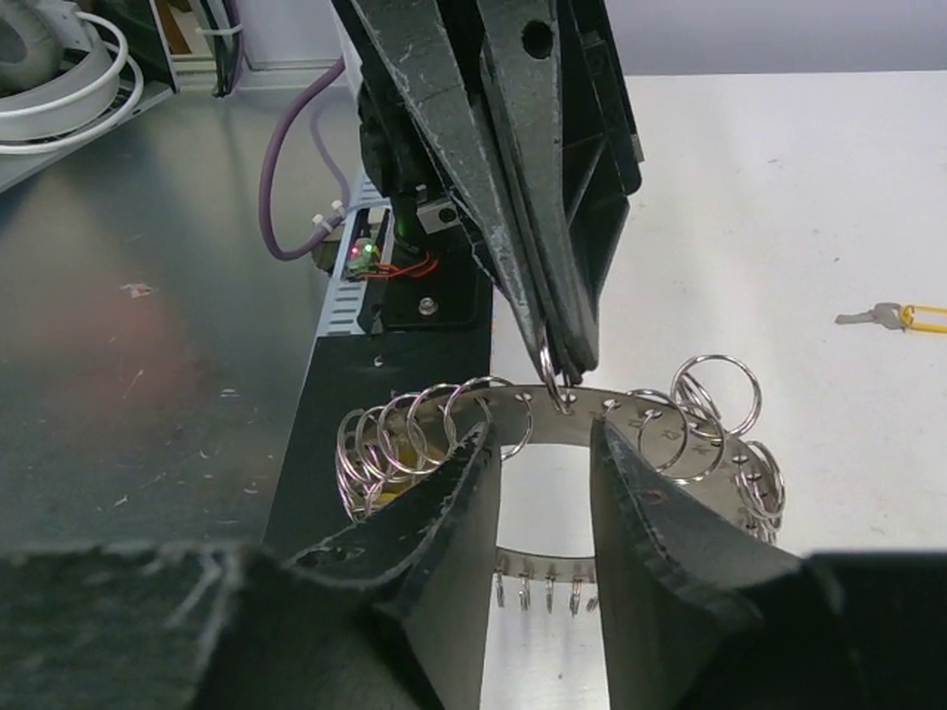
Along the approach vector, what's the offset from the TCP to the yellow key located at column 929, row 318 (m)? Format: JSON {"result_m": 0.24}
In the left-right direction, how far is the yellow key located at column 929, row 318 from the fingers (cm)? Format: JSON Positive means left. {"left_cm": -28}
